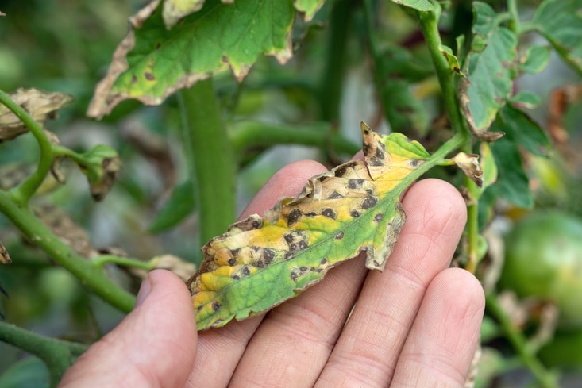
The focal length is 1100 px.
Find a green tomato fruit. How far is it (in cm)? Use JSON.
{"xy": [568, 267], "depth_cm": 64.1}
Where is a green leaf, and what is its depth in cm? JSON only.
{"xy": [309, 232], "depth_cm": 41.5}
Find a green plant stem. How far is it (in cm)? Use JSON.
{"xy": [209, 159], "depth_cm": 48.5}
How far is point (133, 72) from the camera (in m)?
0.405
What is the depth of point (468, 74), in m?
0.422
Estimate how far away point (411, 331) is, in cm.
44.1
